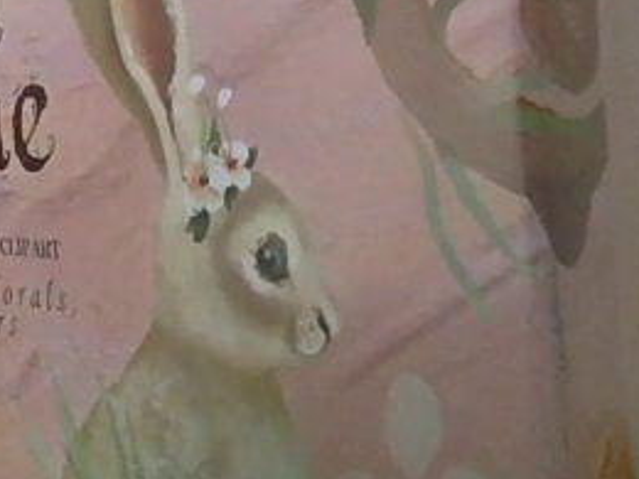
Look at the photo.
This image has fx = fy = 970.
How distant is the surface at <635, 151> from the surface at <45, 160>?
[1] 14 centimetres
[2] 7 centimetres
2
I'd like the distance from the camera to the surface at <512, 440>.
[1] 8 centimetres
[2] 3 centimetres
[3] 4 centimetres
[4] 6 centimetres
1
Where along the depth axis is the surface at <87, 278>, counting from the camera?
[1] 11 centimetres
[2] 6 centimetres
1
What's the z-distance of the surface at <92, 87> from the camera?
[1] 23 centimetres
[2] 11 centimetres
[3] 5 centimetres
2
